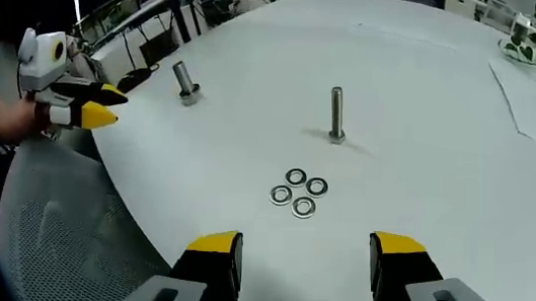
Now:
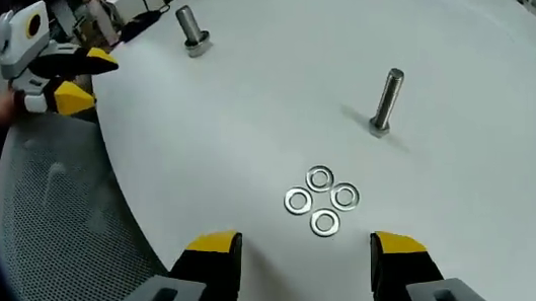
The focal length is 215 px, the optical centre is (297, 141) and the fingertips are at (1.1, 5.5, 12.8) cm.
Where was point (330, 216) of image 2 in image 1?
[307, 203]
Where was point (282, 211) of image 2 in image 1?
[268, 203]
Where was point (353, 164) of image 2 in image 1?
[319, 165]
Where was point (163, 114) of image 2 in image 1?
[165, 148]
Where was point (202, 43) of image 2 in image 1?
[194, 93]
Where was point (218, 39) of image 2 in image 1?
[205, 92]
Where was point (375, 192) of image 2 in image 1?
[340, 181]
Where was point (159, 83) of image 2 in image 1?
[159, 126]
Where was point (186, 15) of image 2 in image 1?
[181, 69]
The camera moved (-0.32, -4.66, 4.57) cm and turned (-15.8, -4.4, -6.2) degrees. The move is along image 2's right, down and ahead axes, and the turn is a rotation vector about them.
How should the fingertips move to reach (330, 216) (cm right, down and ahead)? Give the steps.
In image 1: (307, 203)
Lens distortion: small
Without the rotation = (307, 203) rotated by (15.8, 4.4, 6.2) degrees = (320, 144)
Parallax in y = 144 - 216 = -72 px
Pixels from centre = 144 - 141 = 3 px
Depth = (focal length × move down - pixels from centre × move ahead) / parallax = (215 × (-4.66) - 3 × 4.57) / (-72) = (-1001.9 - 13.71) / (-72) = -1015.61 / (-72) = 14.1 cm
Right of the camera ≈ 2.3 cm
Down from the camera ≈ 5.2 cm
Offset = (right, down, depth) - fingertips = (2.3, 5.2, 14.1) - (1.1, 5.5, 12.8) = (1.2, -0.3, 1.3) cm
If I closed now, would that point be between the fingertips? maybe
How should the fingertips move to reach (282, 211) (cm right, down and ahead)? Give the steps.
In image 1: (268, 203)
Lens distortion: small
Without the rotation = (268, 203) rotated by (15.8, 4.4, 6.2) degrees = (282, 139)
Parallax in y = 139 - 211 = -72 px
Pixels from centre = 139 - 141 = -2 px
Depth = (focal length × move down - pixels from centre × move ahead) / parallax = (215 × (-4.66) - (-2) × 4.57) / (-72) = (-1001.9 - (-9.14)) / (-72) = -992.76 / (-72) = 13.8 cm
Right of the camera ≈ -1.0 cm
Down from the camera ≈ 4.7 cm
Offset = (right, down, depth) - fingertips = (-1.0, 4.7, 13.8) - (1.1, 5.5, 12.8) = (-2.1, -0.8, 1.0) cm
If I closed now, would that point be between the fingertips? maybe
